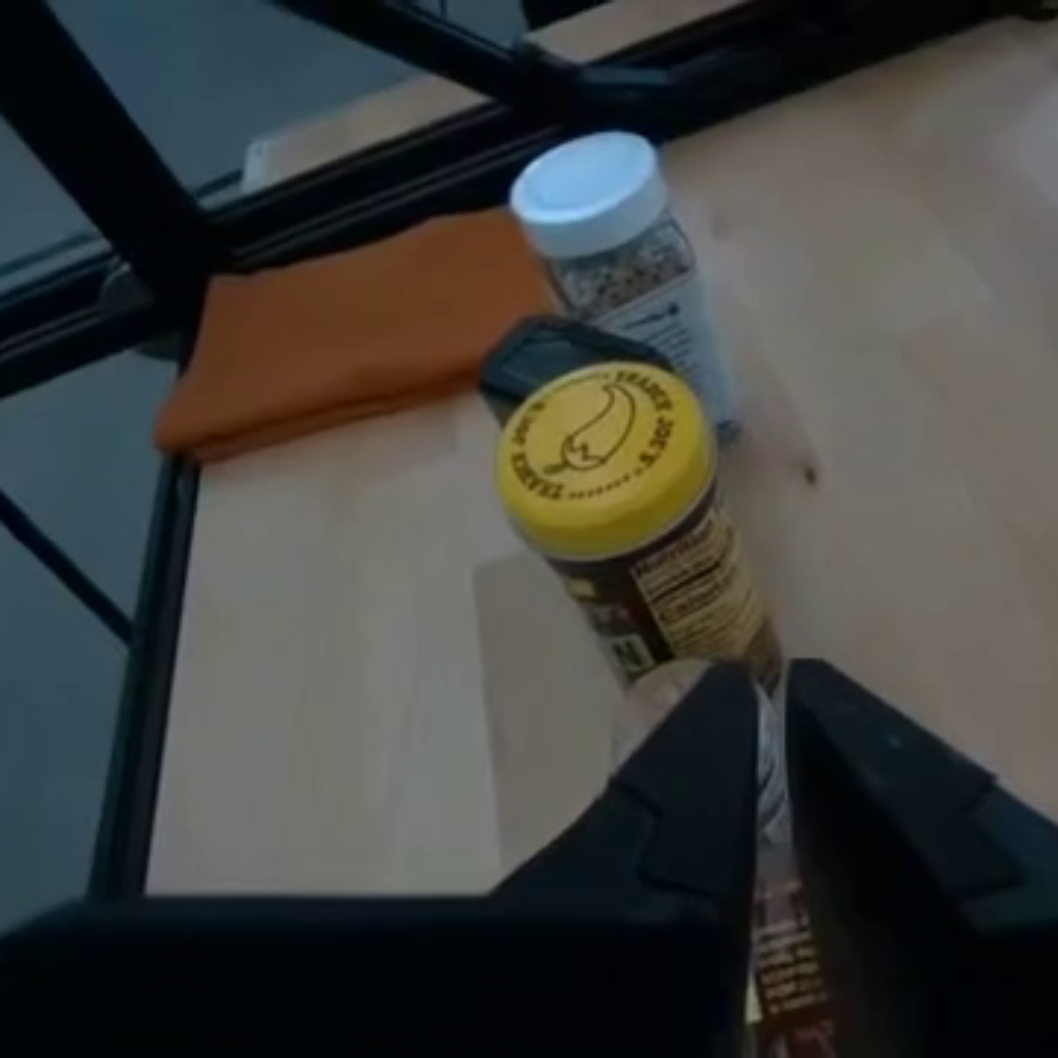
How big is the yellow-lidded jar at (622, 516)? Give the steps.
True size ≈ 7.3 cm
Endpoints: (577, 372), (666, 658)
Size in pixels = √((666 − 577)² + (658 − 372)²) = 300 px
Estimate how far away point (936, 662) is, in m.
0.275
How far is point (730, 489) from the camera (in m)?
0.335
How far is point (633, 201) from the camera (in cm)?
26.9
